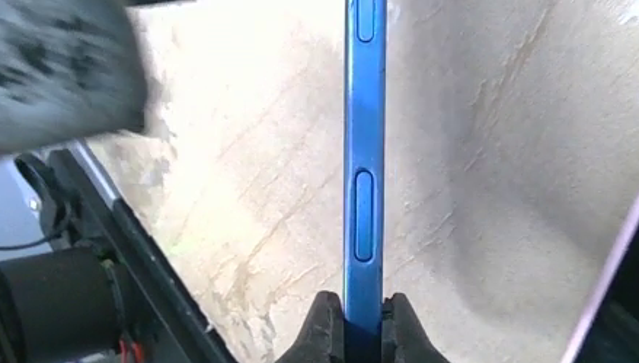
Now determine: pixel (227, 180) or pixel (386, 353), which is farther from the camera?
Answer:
Pixel (227, 180).
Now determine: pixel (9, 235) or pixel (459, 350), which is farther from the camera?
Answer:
Pixel (9, 235).
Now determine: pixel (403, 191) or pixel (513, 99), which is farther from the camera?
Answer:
Pixel (403, 191).
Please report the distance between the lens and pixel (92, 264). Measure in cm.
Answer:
35.1cm.
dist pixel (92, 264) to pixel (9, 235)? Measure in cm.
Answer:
19.2cm.
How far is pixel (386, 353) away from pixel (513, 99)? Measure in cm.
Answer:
10.2cm.
